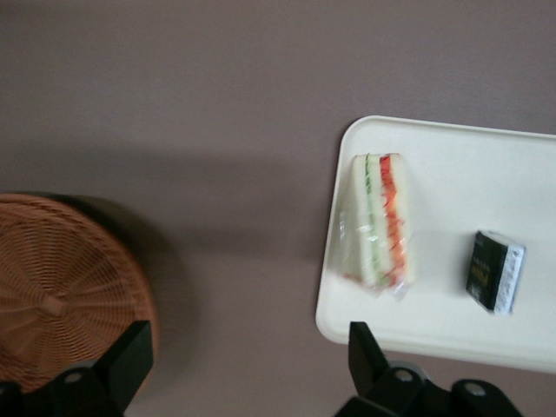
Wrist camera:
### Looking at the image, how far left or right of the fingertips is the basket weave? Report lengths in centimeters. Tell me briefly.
Around 24.6 cm left.

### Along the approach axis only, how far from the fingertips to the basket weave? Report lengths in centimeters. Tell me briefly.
24.9 cm from the fingertips.

